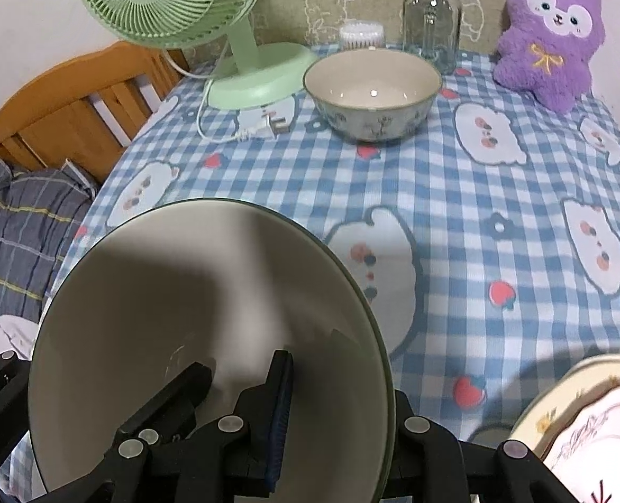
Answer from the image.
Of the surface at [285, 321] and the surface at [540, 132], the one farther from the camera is the surface at [540, 132].
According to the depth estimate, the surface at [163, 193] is 0.325 metres from the camera.
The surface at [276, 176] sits 0.306 metres from the camera.
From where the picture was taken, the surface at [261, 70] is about 0.393 metres away.
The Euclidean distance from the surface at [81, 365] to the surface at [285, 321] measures 0.086 metres.
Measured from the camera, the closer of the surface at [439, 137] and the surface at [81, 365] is the surface at [81, 365].
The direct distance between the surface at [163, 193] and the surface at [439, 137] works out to 0.293 metres.
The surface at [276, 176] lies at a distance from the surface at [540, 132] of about 0.299 metres.
